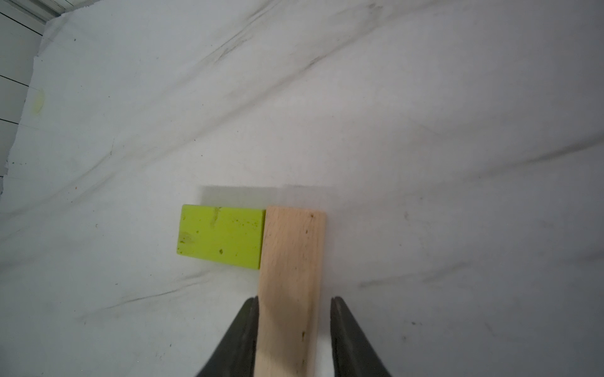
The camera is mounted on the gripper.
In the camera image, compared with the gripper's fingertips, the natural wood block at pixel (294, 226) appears higher.
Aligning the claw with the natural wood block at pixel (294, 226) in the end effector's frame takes 0.1 centimetres left and 3.1 centimetres up.
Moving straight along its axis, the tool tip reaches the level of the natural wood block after 1.5 centimetres.
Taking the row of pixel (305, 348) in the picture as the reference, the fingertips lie above it.
